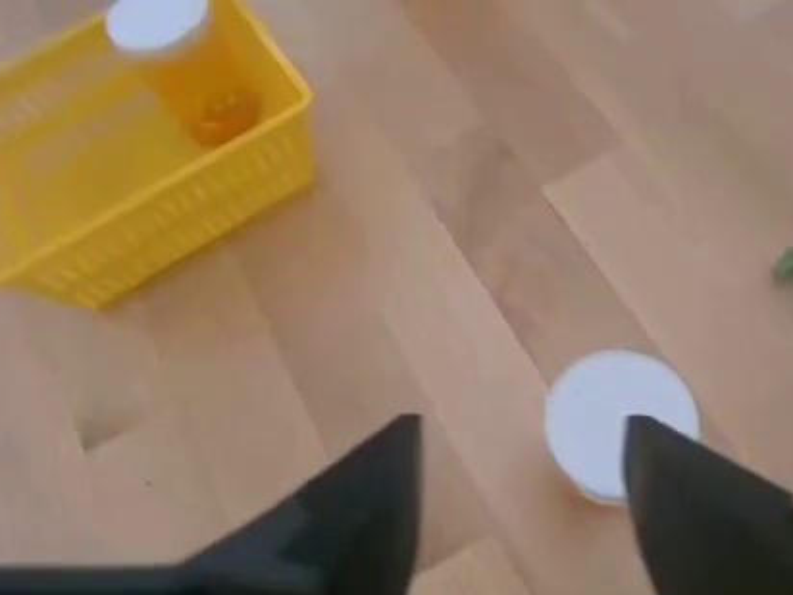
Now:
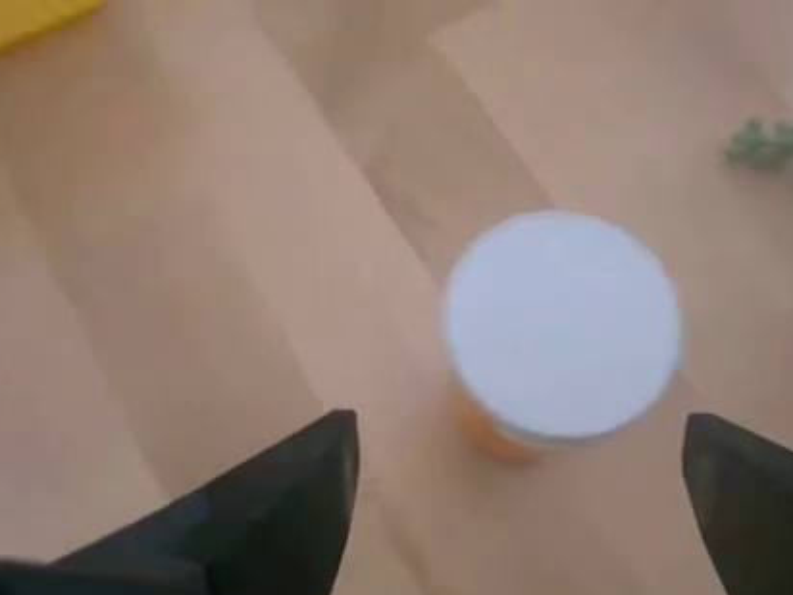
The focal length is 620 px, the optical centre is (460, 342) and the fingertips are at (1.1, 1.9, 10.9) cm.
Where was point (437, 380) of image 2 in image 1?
[540, 449]
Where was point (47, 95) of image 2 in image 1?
[279, 246]
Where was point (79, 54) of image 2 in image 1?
[300, 215]
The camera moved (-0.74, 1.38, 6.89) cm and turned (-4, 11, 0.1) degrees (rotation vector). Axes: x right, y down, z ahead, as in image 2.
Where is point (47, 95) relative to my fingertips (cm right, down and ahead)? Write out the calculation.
Same point in image 1: (279, 246)
Lens distortion: small
Without the rotation = (279, 246) rotated by (4, -11, -0.1) degrees = (136, 192)
Parallax in y = 192 - 95 = 97 px
Pixels from centre = 192 - 342 = -150 px
Depth = (focal length * move down - pixels from centre * move ahead) / parallax = (620 * 1.38 - (-150) * 6.89) / 97 = (855.6 - (-1033.5)) / 97 = 1889.1 / 97 = 19.5 cm
Right of the camera: about -13.2 cm
Down from the camera: about -7.9 cm
From the fingertips = (right, down, depth) - fingertips = (-13.2, -7.9, 19.5) - (1.1, 1.9, 10.9) = (-14.3, -9.8, 8.6) cm
Is that point where the fingertips would close? no
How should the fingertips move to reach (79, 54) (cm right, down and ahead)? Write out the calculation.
Same point in image 1: (300, 215)
Lens distortion: small
Without the rotation = (300, 215) rotated by (4, -11, -0.1) degrees = (160, 158)
Parallax in y = 158 - 54 = 104 px
Pixels from centre = 158 - 342 = -184 px
Depth = (focal length * move down - pixels from centre * move ahead) / parallax = (620 * 1.38 - (-184) * 6.89) / 104 = (855.6 - (-1267.76)) / 104 = 2123.36 / 104 = 20.4 cm
Right of the camera: about -12.7 cm
Down from the camera: about -9.6 cm
From the fingertips = (right, down, depth) - fingertips = (-12.7, -9.6, 20.4) - (1.1, 1.9, 10.9) = (-13.8, -11.5, 9.5) cm
Is that point where the fingertips would close? no
